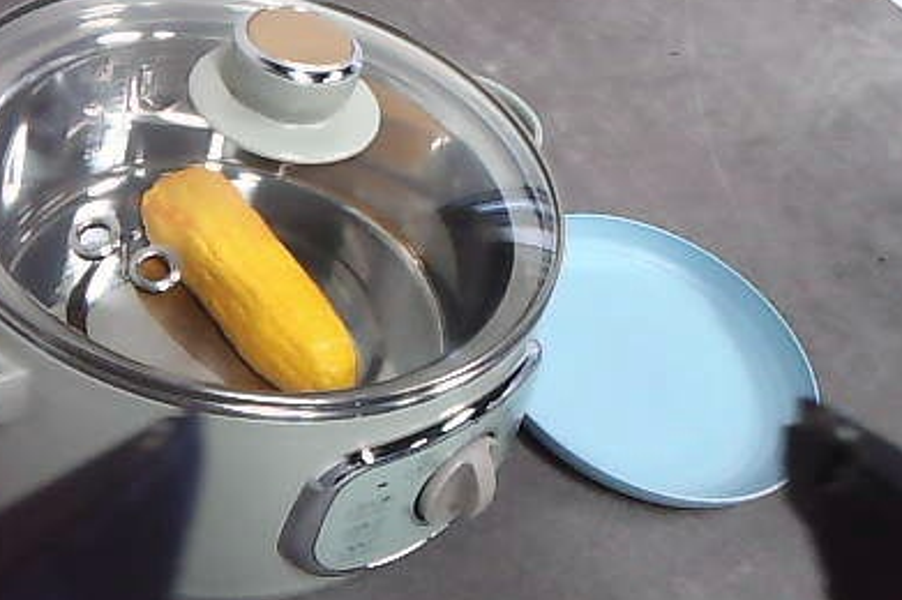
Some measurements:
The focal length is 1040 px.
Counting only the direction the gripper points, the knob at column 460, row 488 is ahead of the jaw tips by 21 cm.
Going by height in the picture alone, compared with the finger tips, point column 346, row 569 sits lower.
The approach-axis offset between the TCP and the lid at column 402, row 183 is 36 cm.
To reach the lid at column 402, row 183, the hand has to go left.
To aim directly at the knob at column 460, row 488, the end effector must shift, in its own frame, down.
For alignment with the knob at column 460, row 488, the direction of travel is left.
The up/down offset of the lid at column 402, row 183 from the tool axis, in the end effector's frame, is 9 cm down.
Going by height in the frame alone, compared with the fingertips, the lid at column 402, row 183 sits higher.
